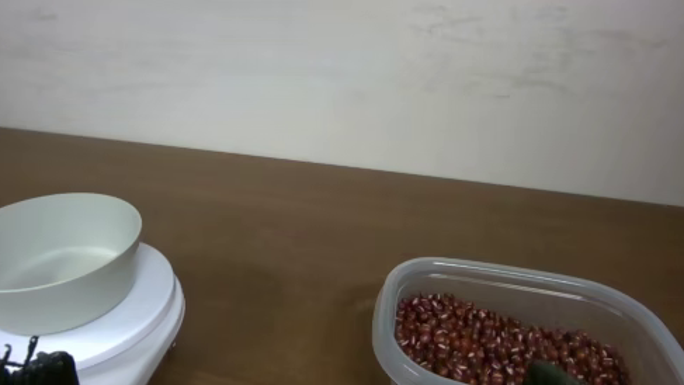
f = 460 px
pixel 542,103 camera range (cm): 56.5
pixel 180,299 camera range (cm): 32.7
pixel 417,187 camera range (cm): 58.9
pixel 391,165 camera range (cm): 62.8
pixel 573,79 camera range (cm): 54.9
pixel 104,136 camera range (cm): 68.2
